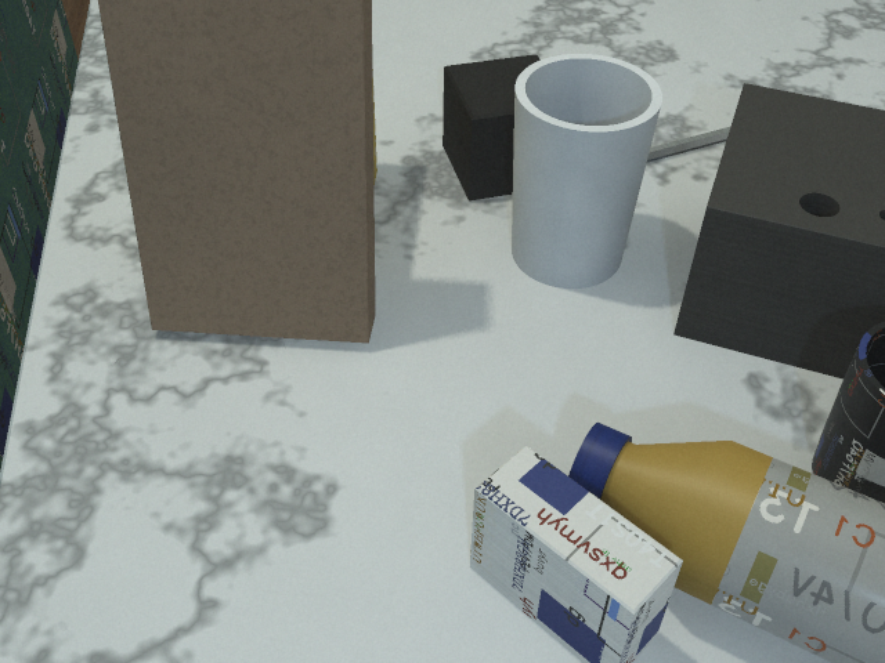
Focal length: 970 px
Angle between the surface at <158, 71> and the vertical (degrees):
12
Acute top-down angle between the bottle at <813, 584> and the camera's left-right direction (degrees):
30
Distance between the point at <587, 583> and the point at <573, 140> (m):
0.187
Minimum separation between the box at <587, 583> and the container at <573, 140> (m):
0.135
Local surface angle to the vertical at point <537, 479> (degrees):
90
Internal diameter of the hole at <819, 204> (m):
0.016
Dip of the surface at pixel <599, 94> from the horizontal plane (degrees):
87
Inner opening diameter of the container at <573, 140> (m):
0.055
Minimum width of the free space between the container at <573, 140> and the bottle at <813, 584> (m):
0.109
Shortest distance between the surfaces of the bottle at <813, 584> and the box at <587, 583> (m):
0.008
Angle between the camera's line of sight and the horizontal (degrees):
45
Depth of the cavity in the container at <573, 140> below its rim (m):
0.088
